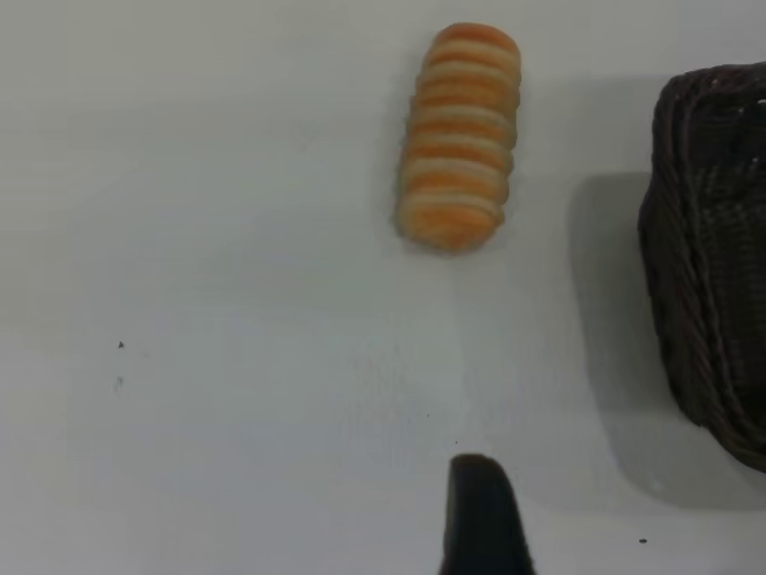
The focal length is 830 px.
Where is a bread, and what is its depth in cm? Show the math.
Location: (459, 134)
Edge pixels: (443, 250), (477, 24)
Apparent size = √((477 − 443)² + (250 − 24)²) = 229 px
Physical size ≈ 13.5 cm
Distance = focal length × physical size ÷ apparent size = 830 × 13.5 ÷ 229 = 48.9 cm
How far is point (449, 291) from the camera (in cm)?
48.4
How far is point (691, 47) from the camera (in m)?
0.550
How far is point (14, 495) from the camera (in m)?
0.436
